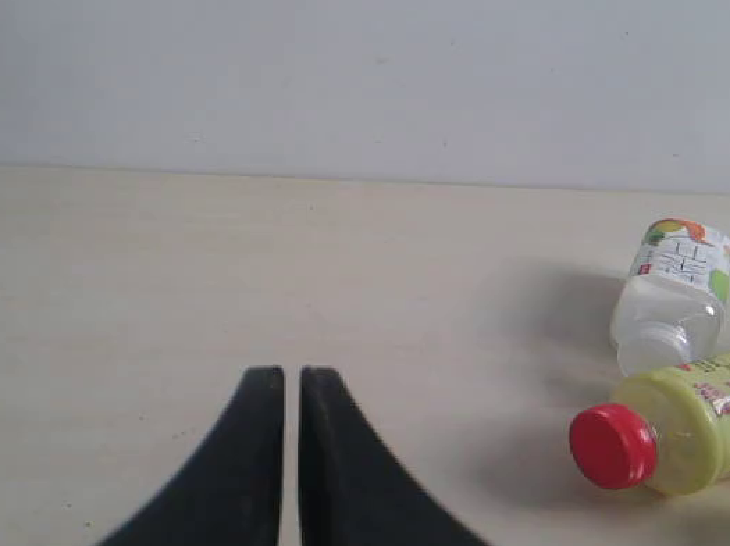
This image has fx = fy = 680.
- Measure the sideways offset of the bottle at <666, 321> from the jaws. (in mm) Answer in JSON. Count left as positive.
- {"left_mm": -234}
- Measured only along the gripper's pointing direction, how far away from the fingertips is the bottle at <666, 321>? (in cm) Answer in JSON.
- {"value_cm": 28.7}
